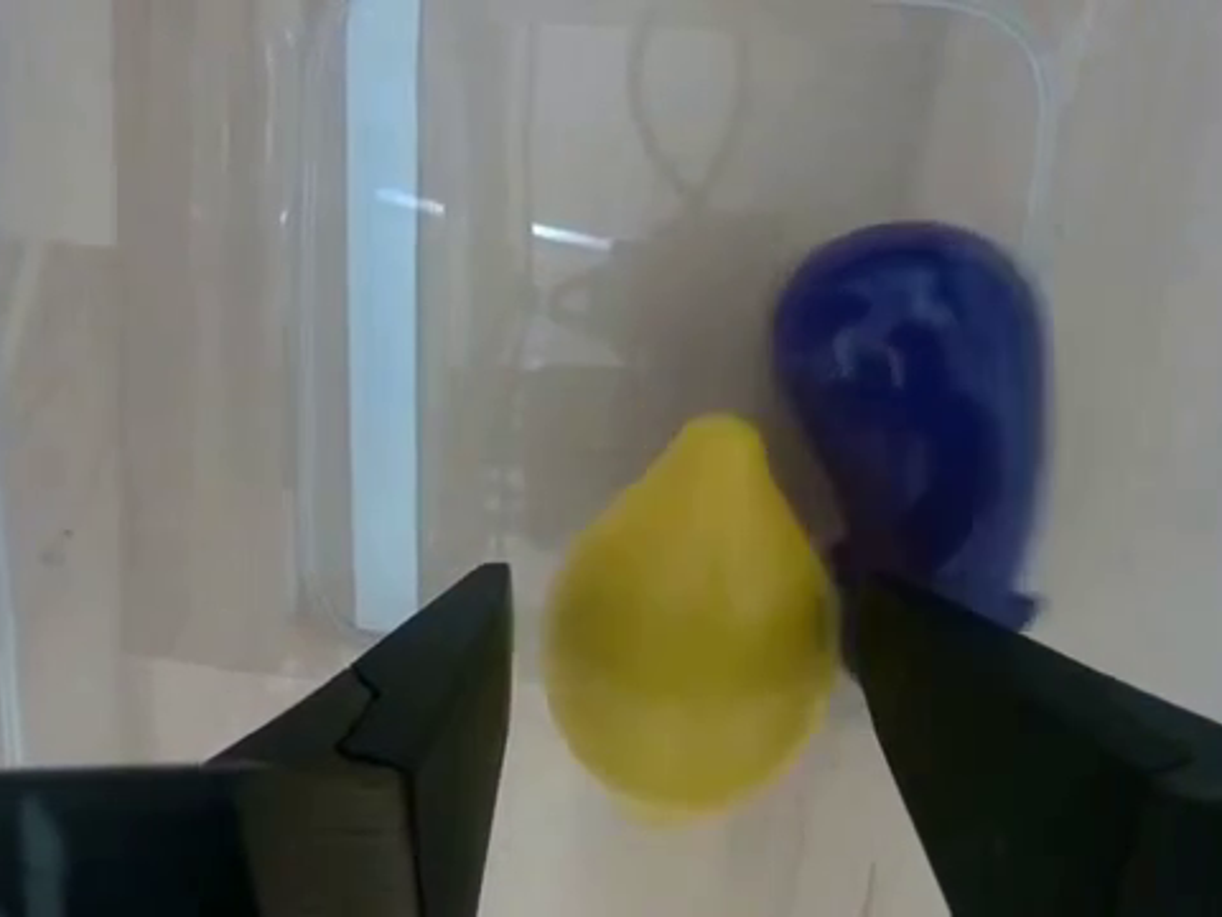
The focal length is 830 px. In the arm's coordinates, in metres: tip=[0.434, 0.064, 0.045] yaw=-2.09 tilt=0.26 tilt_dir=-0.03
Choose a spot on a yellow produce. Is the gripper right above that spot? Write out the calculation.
Yellow produce: at (688, 622)
Spot straight below the gripper: (679, 608)
Offset right in the picture ≈ 0.001 m
Offset up in the picture ≈ -0.002 m
Picture right, in the arm's axes = (cos(yaw), sin(yaw)) = (cos(-2.09), sin(-2.09)) = (-0.496, -0.868)
Picture up, in the arm's axes = (-sin(yaw), cos(yaw)) = (0.868, -0.496)
Move = offset right · picture right + offset up · picture up = 0.001 · (-0.496, -0.868) + (-0.002) · (0.868, -0.496) = (-0.002, 0.000) m
New position = tip + move = (0.434, 0.064) + (-0.002, 0.000) = (0.432, 0.064) m
Length of the move = √((-0.002)² + 0.000²) = 0.002 m
Lined up (within 0.02 m)? 0.002 < 0.02, so yes
